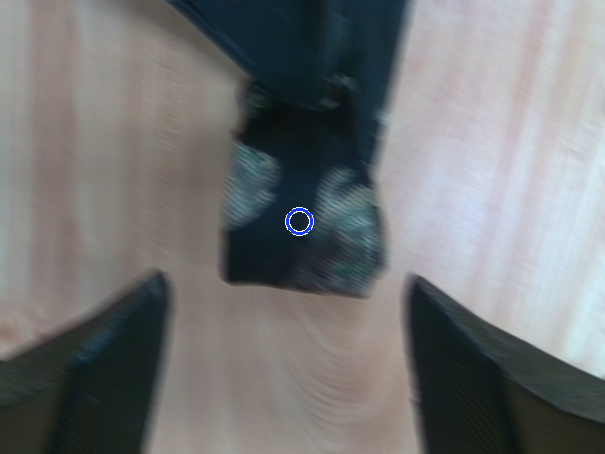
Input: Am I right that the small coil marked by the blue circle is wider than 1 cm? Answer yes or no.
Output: Yes.
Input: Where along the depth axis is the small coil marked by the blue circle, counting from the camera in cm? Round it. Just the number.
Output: 13
